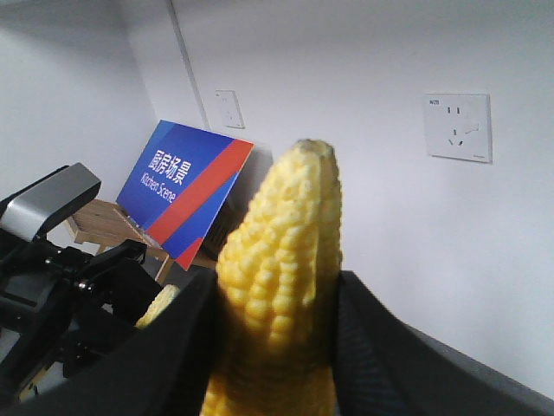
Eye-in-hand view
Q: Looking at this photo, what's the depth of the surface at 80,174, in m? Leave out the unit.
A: 0.296
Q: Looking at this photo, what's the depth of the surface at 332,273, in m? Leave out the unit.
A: 0.106
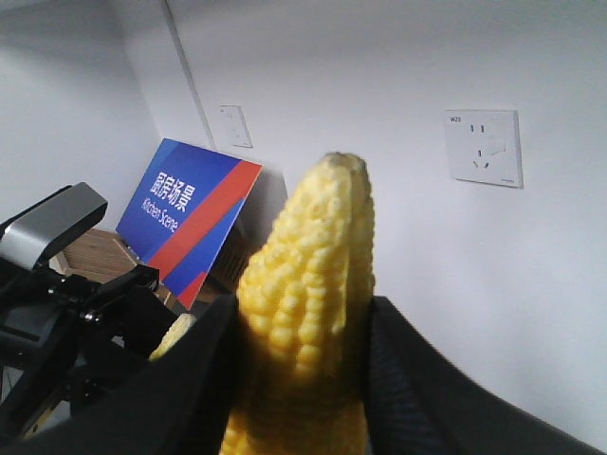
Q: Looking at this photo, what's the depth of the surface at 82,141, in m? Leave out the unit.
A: 1.234
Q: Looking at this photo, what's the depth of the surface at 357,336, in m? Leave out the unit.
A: 0.106
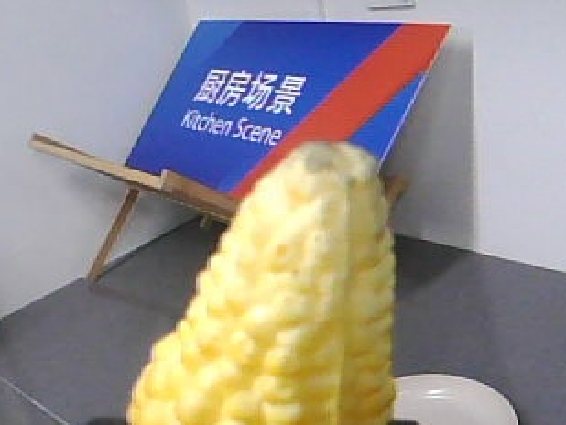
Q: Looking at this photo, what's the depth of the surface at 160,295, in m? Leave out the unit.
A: 1.395
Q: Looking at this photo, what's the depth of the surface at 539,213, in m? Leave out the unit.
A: 1.201
